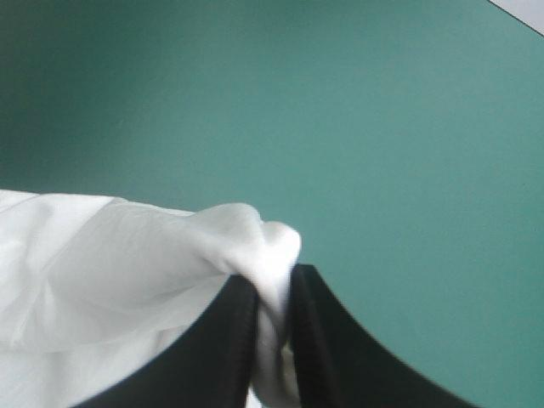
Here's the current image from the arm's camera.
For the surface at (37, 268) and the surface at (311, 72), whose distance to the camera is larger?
the surface at (311, 72)
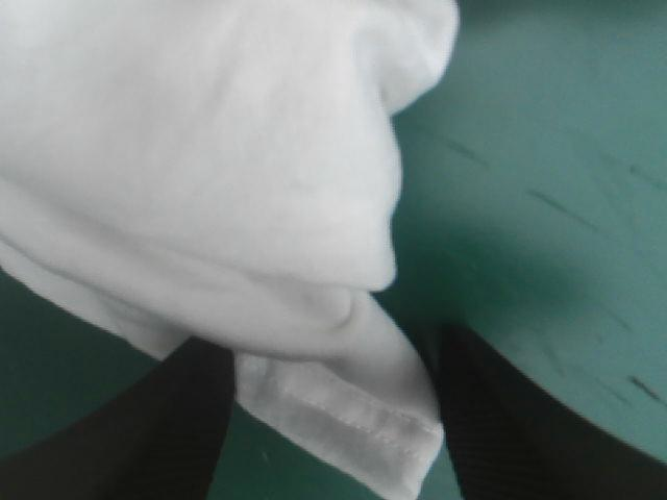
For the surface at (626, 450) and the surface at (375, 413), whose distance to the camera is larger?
the surface at (375, 413)
